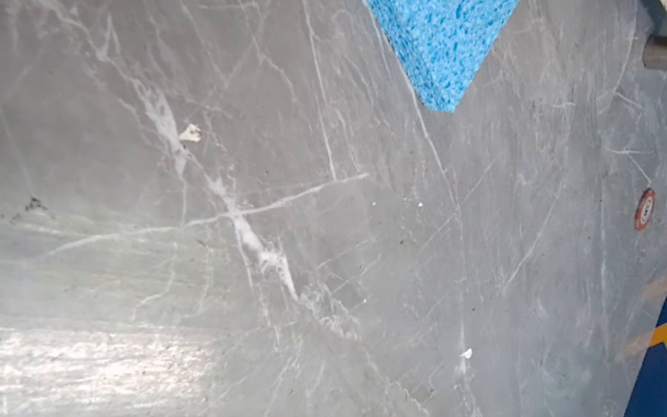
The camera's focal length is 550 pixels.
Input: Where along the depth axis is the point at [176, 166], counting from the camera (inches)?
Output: approximately 7.8 in
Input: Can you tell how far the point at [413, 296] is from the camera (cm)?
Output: approximately 30.9 cm
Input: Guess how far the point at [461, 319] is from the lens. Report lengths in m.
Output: approximately 0.350 m
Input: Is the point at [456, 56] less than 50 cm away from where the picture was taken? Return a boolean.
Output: true
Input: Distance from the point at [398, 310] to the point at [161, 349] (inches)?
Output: approximately 5.4 in
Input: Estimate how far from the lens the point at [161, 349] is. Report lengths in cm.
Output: approximately 20.8 cm
